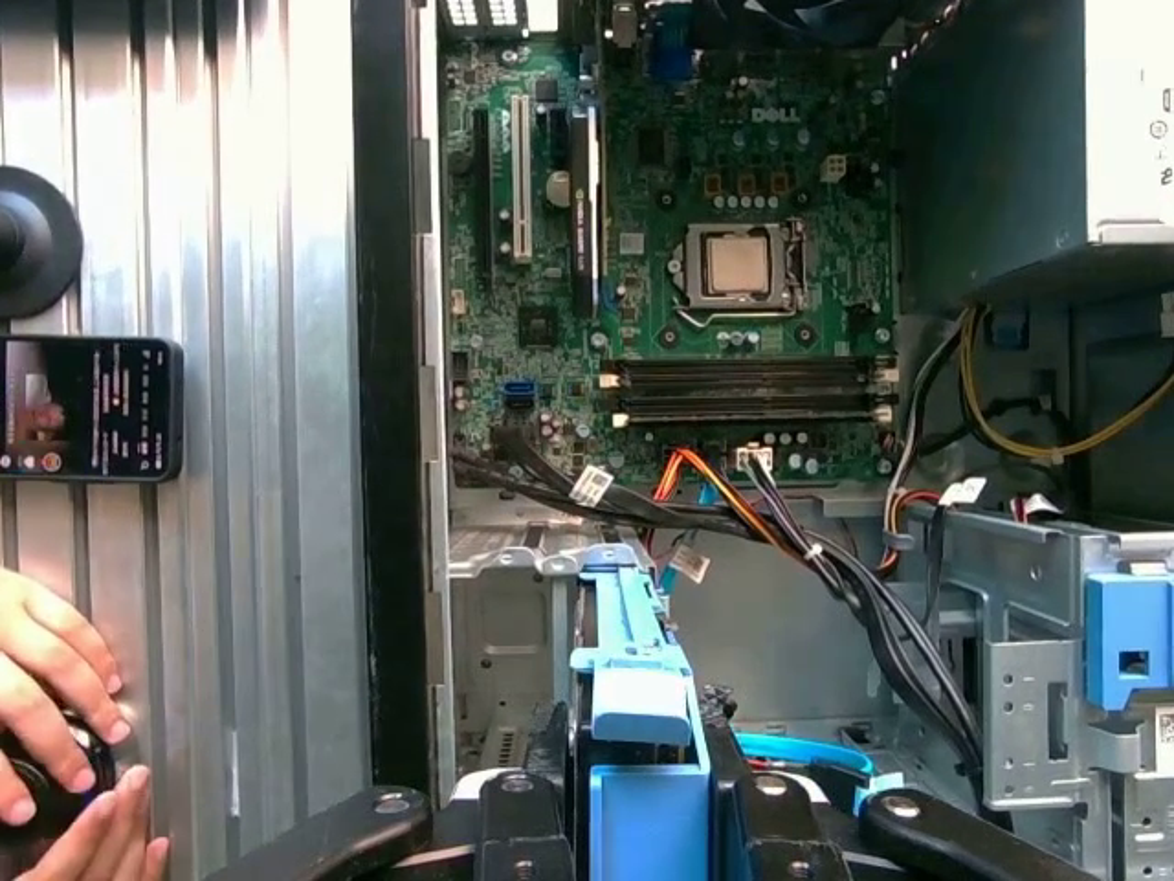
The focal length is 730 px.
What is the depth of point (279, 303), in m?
0.408
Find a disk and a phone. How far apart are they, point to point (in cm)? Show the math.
Disk: pixel (642, 716), depth ≈ 11.8 cm
Phone: pixel (94, 406), depth ≈ 39.4 cm
Difference in the image plane ≈ 28.8 cm
Depth difference = 39.4 - 11.8 = 27.6 cm
Distance = √(difference in the image plane² + depth difference²) = √(28.8² + 27.6²) = 39.9 cm
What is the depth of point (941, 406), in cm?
41.2
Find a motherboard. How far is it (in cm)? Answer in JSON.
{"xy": [697, 237], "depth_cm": 39.5}
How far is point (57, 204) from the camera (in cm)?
40.1
